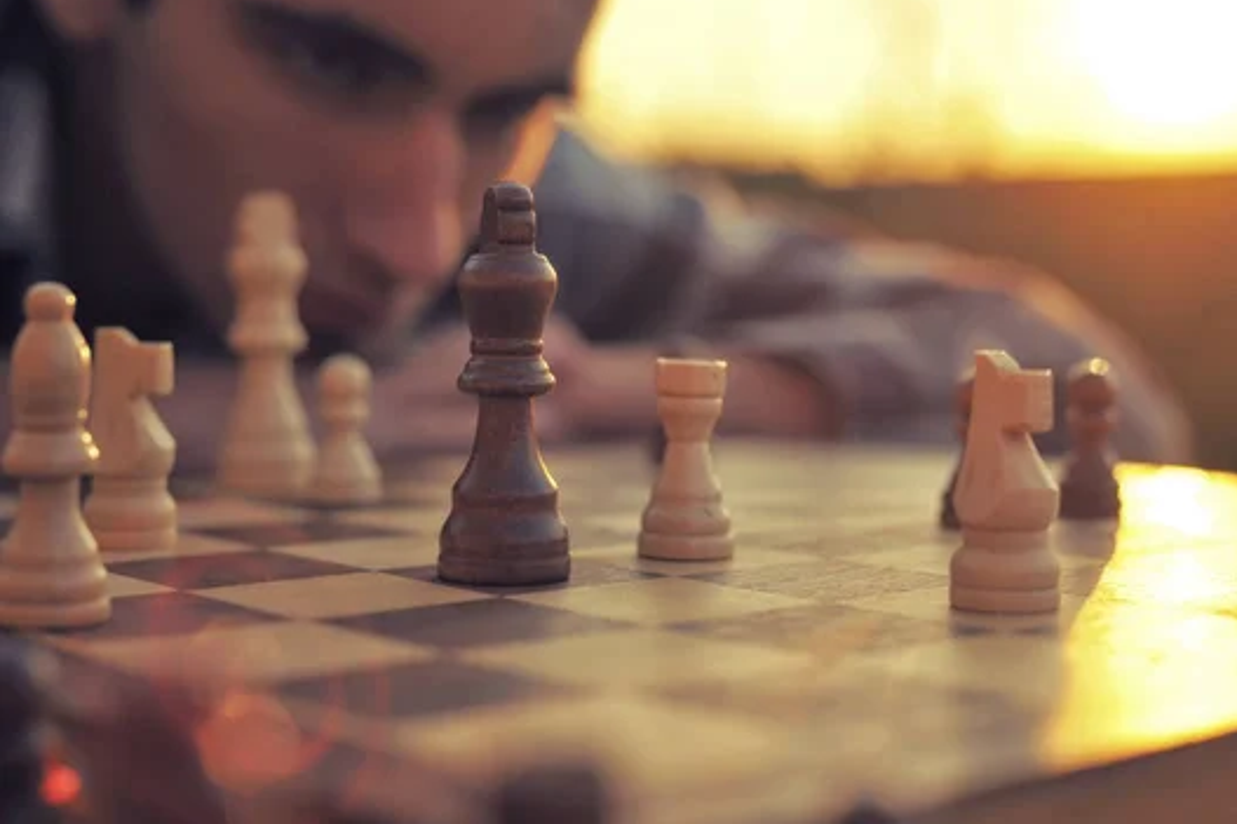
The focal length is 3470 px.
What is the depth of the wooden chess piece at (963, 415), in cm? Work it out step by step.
Endpoints: (964, 374), (949, 530)
Actual size ≈ 3.9 cm
Size in pixels = √((964 − 949)² + (530 − 374)²) = 157 px
Distance from the camera = focal length × actual size ÷ size in pixels = 3470 × 3.9 ÷ 157 = 86.2 cm
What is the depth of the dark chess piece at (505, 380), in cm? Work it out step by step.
Endpoints: (505, 182), (505, 586)
Actual size ≈ 8.4 cm
Size in pixels = 586 − 182 = 404 px
Distance from the camera = focal length × actual size ÷ size in pixels = 3470 × 8.4 ÷ 404 = 72.1 cm
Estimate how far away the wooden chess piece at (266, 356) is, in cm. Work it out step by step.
Endpoints: (278, 192), (266, 497)
Actual size ≈ 7.9 cm
Size in pixels = √((278 − 266)² + (497 − 192)²) = 305 px
Distance from the camera = focal length × actual size ÷ size in pixels = 3470 × 7.9 ÷ 305 = 89.9 cm
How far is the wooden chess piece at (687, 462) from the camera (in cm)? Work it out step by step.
Endpoints: (695, 358), (686, 562)
Actual size ≈ 4.5 cm
Size in pixels = √((695 − 686)² + (562 − 358)²) = 204 px
Distance from the camera = focal length × actual size ÷ size in pixels = 3470 × 4.5 ÷ 204 = 76.5 cm
